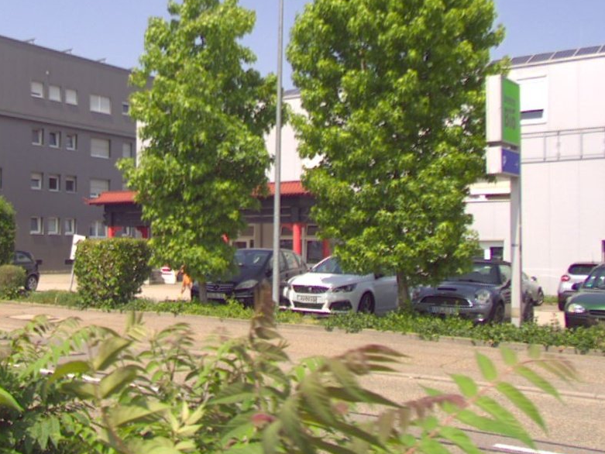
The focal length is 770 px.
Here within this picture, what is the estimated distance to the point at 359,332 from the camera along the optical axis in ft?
47.4

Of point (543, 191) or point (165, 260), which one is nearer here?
point (165, 260)

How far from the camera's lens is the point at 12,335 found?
46.0ft

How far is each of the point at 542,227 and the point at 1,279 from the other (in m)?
21.6

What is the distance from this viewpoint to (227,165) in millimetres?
16364

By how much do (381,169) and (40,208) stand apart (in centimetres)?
3726

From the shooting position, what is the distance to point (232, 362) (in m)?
11.9

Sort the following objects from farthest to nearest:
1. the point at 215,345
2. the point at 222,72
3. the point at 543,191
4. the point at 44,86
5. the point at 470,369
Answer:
the point at 44,86, the point at 543,191, the point at 222,72, the point at 215,345, the point at 470,369

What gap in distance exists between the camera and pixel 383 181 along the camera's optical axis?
46.5ft

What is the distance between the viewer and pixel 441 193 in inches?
544

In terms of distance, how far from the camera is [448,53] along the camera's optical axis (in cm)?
1363

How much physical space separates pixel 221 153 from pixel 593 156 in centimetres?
2030

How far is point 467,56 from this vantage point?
1363 cm

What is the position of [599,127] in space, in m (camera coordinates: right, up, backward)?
(10.67, 3.59, -32.06)

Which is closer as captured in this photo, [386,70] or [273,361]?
[273,361]

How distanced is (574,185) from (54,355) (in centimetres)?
2545

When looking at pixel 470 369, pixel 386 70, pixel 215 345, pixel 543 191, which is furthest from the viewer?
pixel 543 191

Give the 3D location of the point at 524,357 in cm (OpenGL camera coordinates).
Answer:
(320, -190, -1260)

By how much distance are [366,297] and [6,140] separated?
34363 mm

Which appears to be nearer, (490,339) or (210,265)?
(490,339)

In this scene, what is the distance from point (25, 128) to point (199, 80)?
112 feet

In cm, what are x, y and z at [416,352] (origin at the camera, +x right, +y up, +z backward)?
(171, -191, -1290)

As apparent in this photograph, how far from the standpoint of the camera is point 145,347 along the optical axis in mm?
12953
